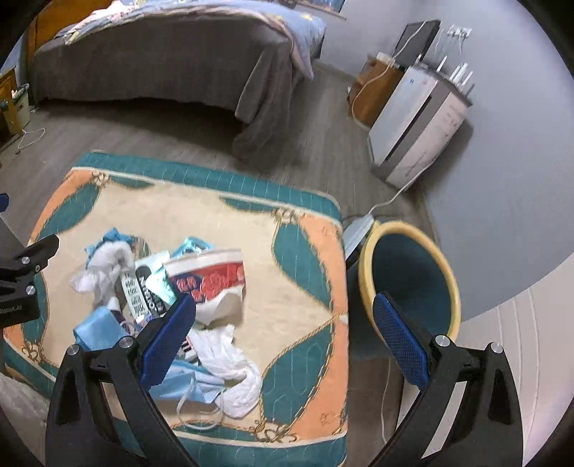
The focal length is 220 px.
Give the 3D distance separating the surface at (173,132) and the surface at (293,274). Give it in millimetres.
around 779 millimetres
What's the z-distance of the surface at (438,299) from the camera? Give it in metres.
around 0.368 metres
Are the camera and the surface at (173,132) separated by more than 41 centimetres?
yes
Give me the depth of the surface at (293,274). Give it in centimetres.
around 28.8 centimetres
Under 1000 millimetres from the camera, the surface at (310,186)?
yes
